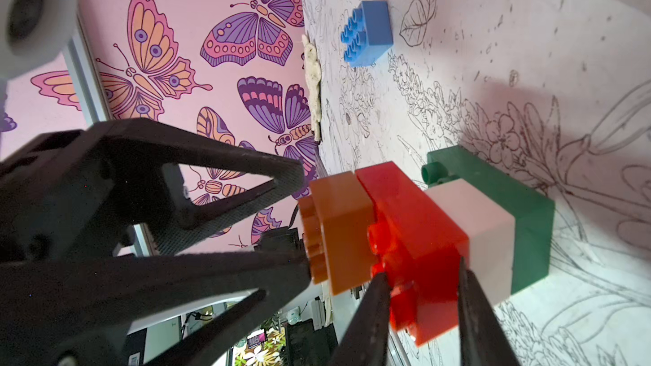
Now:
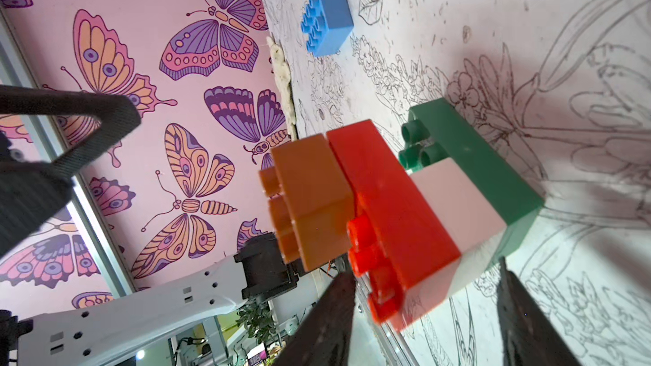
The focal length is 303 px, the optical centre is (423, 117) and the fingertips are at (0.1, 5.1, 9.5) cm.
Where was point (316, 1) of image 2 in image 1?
[360, 16]
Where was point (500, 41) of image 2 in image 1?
[551, 94]
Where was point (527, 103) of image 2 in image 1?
[573, 161]
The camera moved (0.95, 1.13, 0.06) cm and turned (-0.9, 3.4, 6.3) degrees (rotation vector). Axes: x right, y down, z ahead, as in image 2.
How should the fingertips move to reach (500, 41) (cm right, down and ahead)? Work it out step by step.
Match in image 1: (551, 94)
Lens distortion: small, but non-square pixels can throw off triangulation
Estimated depth ≈ 10.7 cm
Right of the camera ≈ 2.7 cm
Down from the camera ≈ -2.5 cm
From the fingertips = (right, down, depth) - fingertips = (2.7, -2.5, 10.7) - (0.1, 5.1, 9.5) = (2.6, -7.6, 1.2) cm
If I closed now, would that point be between the fingertips? no
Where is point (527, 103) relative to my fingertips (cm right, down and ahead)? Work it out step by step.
Match in image 1: (573, 161)
Lens distortion: small, but non-square pixels can throw off triangulation
Estimated depth ≈ 10.4 cm
Right of the camera = (x - centre x) · depth / focal length = (527 - 423) · 10.4 / 303 = 3.6 cm
Down from the camera = (y - centre y) · depth / focal length = (103 - 117) · 10.4 / 303 = -0.5 cm
From the fingertips = (right, down, depth) - fingertips = (3.6, -0.5, 10.4) - (0.1, 5.1, 9.5) = (3.5, -5.6, 0.9) cm
If I closed now, would that point be between the fingertips? no
